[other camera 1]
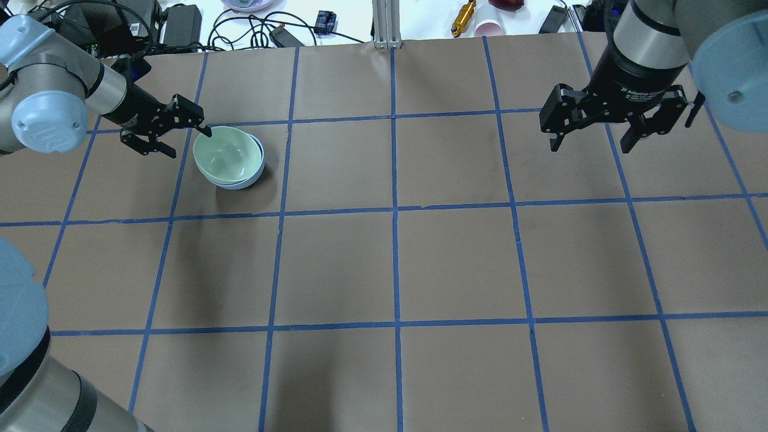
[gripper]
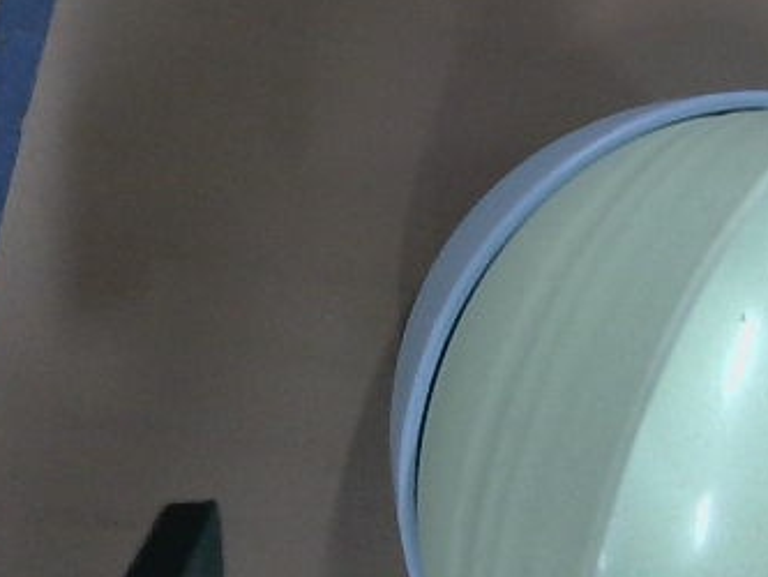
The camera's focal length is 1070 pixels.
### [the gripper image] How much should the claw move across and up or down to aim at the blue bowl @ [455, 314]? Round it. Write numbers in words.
one centimetre to the left / two centimetres up

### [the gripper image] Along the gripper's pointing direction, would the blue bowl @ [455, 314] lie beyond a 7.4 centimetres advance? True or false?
false

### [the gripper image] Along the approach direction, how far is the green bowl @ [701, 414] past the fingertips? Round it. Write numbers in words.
nine centimetres

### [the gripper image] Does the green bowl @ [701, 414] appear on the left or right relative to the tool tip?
right

